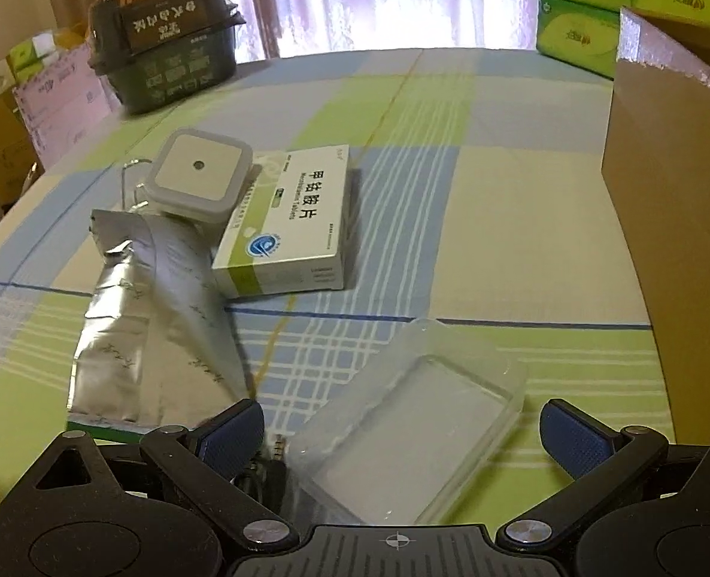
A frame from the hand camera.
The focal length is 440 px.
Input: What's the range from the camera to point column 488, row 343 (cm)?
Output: About 20.0 centimetres from the camera.
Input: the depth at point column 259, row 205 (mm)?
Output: Around 266 millimetres.
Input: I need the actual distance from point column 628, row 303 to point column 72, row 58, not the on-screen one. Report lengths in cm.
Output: My estimate is 137.5 centimetres.
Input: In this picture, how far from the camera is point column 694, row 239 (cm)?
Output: Maybe 13.8 centimetres.
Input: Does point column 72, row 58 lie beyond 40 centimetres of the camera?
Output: yes
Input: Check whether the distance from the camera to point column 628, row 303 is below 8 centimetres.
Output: no
